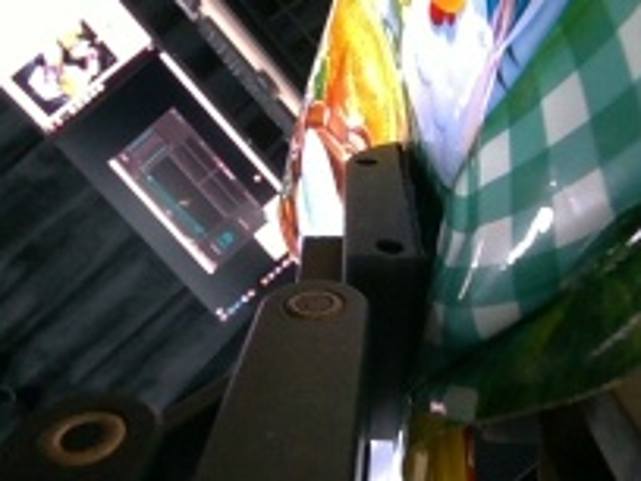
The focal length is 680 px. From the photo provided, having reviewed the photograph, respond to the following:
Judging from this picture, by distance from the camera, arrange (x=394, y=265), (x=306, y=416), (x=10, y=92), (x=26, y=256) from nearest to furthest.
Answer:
(x=306, y=416), (x=394, y=265), (x=10, y=92), (x=26, y=256)

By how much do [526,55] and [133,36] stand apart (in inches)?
77.90

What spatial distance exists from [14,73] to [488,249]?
6.679ft

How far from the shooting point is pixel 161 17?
2138 mm

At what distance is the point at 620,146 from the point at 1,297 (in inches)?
100.08

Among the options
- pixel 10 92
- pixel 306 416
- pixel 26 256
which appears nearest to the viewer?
pixel 306 416

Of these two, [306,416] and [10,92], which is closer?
[306,416]

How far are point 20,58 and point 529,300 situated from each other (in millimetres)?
2038

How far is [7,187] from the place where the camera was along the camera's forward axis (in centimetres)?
232.5

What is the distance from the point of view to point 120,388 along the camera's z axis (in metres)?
2.429

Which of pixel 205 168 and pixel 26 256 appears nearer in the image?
pixel 205 168

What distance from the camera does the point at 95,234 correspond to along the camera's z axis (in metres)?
2.365

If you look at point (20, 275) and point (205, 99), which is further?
point (20, 275)

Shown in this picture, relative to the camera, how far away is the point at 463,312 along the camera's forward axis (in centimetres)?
7.5

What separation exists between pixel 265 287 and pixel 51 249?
828mm

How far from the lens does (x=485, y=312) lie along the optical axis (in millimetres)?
73

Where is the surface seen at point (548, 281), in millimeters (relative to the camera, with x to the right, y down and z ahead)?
(23, 4, 68)

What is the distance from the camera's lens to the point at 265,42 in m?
1.395

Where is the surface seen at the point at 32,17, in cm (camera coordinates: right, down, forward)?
(-76.6, -60.0, 185.5)

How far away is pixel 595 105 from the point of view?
0.061 meters

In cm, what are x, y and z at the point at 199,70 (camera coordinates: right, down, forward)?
(-37.4, -53.2, 213.9)

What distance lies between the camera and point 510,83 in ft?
0.225

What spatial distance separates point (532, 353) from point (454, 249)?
0.047 ft
